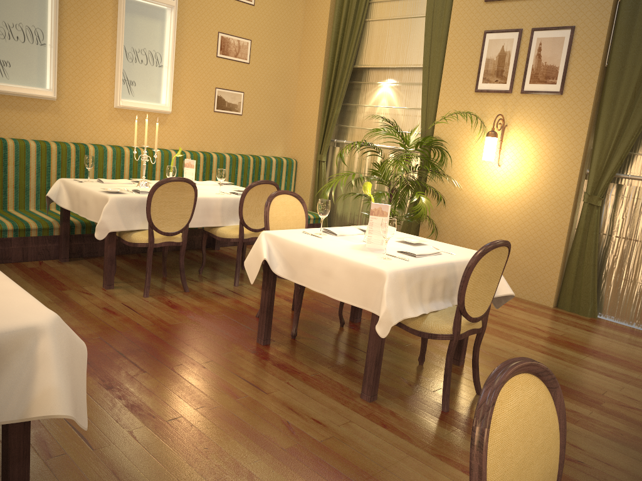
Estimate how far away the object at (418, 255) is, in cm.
336.1
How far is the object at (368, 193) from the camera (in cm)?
356.5
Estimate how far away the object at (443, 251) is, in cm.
350.0
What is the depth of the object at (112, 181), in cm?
504.3
